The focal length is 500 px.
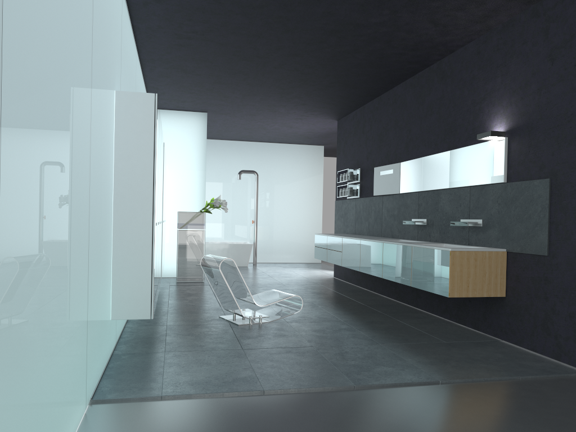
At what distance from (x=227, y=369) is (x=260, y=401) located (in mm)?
794

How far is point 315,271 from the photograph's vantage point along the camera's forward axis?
13465mm

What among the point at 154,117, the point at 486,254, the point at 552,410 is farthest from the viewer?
the point at 486,254

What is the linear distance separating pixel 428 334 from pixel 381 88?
4.78 meters

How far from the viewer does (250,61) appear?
25.1 feet

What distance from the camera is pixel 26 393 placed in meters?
2.07

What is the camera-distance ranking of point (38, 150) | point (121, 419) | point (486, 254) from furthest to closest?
point (486, 254) → point (121, 419) → point (38, 150)

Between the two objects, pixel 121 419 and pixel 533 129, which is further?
pixel 533 129

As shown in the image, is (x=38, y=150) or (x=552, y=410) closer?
(x=38, y=150)

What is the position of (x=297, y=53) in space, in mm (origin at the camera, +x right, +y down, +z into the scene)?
(143, -2517, 7225)

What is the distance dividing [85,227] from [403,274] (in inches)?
180

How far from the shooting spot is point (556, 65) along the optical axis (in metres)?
5.13

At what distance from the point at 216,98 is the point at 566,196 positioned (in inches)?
277

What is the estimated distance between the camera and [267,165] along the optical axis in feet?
51.2

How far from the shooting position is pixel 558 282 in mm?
5045

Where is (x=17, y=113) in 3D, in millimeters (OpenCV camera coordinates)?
(-1015, -423, 1869)

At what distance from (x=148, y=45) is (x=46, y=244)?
17.9ft

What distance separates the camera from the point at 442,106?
7314mm

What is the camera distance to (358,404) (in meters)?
3.77

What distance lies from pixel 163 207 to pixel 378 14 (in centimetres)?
486

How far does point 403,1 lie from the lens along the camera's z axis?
17.9ft

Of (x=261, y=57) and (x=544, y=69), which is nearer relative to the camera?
(x=544, y=69)

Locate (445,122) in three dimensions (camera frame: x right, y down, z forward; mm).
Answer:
(2279, -1515, 7229)
